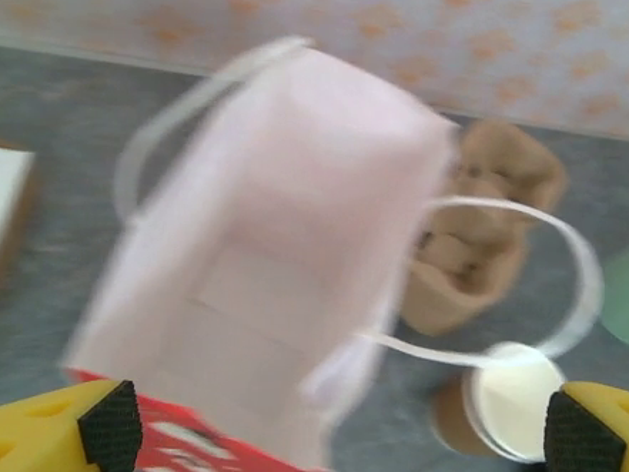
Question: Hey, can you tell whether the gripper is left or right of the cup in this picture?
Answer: Left.

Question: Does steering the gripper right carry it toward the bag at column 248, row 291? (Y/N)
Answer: N.

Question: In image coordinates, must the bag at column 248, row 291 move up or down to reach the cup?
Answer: Down.

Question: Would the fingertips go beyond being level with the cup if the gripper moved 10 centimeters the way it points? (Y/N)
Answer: N.

